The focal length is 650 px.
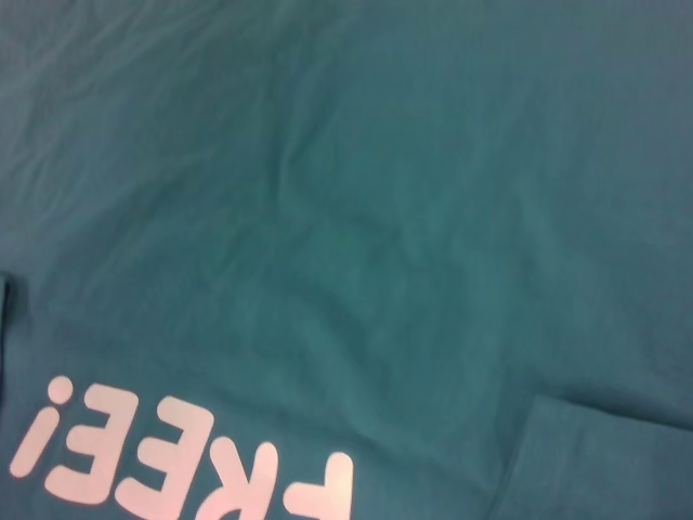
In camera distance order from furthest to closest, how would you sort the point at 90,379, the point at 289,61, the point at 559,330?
the point at 289,61
the point at 90,379
the point at 559,330

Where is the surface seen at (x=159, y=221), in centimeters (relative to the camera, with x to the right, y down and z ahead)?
(-10.7, -2.3, 36.7)

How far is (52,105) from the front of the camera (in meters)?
0.43

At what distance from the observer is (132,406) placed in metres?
0.32

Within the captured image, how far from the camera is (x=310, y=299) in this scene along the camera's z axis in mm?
325

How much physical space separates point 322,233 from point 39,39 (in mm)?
277

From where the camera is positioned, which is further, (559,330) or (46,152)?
(46,152)

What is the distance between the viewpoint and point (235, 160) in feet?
1.23

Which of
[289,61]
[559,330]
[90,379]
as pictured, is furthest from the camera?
[289,61]

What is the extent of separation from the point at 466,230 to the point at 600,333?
79 millimetres

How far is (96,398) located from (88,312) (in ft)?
0.16

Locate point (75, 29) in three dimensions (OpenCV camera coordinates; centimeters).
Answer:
(-19.2, -16.2, 45.9)

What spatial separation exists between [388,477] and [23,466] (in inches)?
7.06

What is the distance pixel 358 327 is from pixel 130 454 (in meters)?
0.12

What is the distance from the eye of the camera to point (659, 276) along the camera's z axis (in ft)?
0.96

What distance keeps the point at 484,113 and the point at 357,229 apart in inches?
3.71

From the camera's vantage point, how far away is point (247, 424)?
1.008 ft

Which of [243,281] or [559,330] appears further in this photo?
[243,281]

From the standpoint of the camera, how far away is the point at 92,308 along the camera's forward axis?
351mm

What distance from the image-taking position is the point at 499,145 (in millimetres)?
342

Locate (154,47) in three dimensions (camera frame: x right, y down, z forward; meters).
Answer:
(-0.130, -0.142, 0.433)

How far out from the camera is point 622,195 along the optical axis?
1.029ft

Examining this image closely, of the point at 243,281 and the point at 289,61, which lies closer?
the point at 243,281
